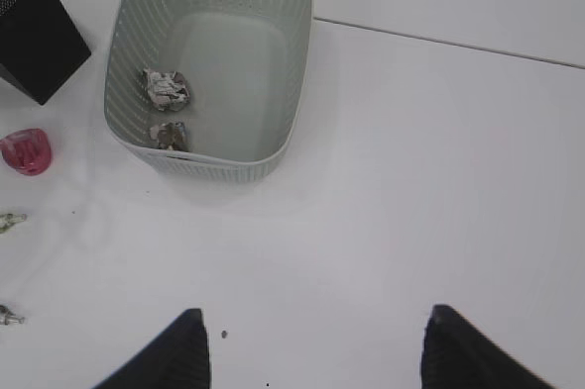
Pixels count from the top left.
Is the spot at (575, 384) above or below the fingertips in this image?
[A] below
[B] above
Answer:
[A] below
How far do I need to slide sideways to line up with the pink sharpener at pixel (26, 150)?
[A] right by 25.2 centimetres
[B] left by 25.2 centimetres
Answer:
[B] left by 25.2 centimetres
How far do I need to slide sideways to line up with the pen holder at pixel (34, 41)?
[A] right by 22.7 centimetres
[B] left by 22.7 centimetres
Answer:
[B] left by 22.7 centimetres
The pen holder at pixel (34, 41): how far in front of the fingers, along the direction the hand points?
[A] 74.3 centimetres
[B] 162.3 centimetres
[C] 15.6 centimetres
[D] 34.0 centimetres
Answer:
[D] 34.0 centimetres
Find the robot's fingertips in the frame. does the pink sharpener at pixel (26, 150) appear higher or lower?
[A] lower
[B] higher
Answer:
[B] higher
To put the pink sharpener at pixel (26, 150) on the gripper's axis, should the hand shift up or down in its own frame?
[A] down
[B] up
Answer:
[A] down
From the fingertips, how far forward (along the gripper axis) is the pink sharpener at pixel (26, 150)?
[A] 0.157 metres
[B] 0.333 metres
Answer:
[B] 0.333 metres
